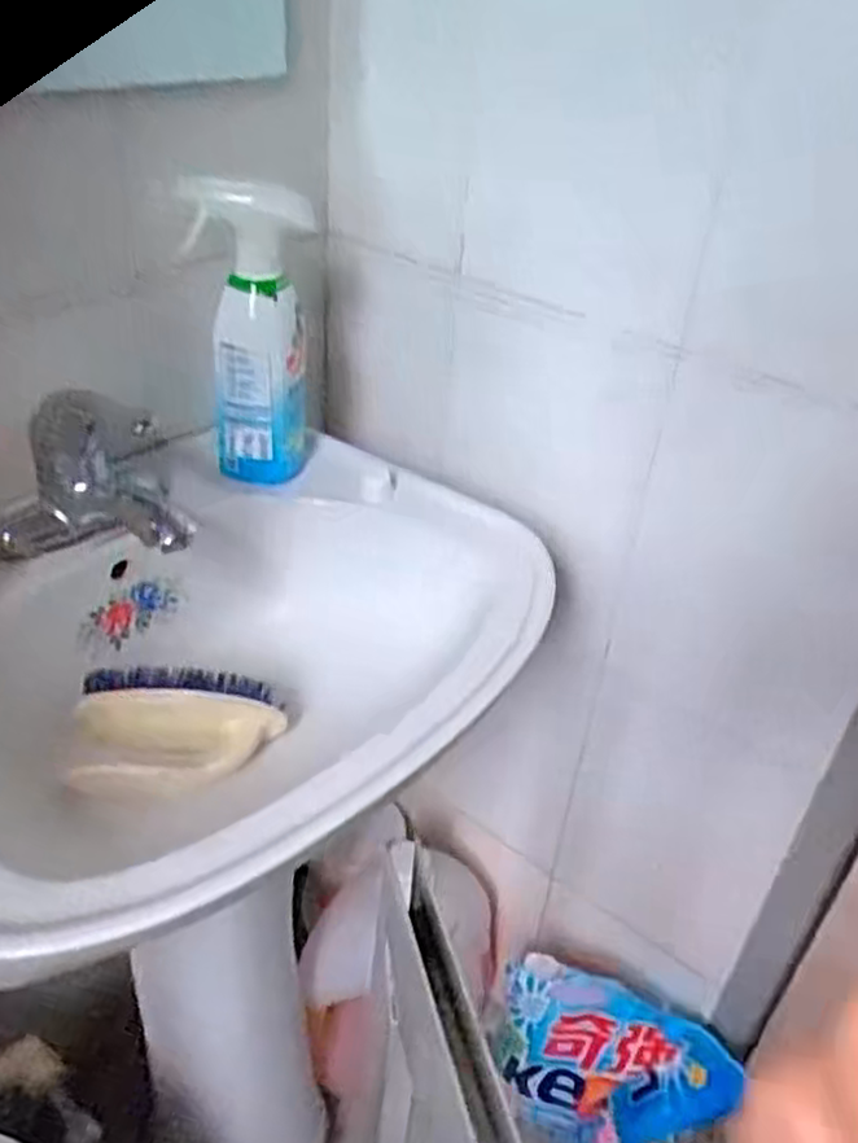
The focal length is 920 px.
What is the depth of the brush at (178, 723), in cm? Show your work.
Opposite edges: (75, 726), (289, 726)
True size parallel to the image plane ~ 15.2 cm
Apparent size = 289 - 75 = 214 px
Depth = focal length * true size / apparent size = 920 * 15.2 / 214 = 65.3 cm
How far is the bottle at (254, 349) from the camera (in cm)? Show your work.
Opposite edges: (244, 181), (264, 485)
True size parallel to the image plane ~ 23.9 cm
Apparent size = sqrt((264 - 244)**2 + (485 - 181)**2) = 305 px
Depth = focal length * true size / apparent size = 920 * 23.9 / 305 = 72.1 cm
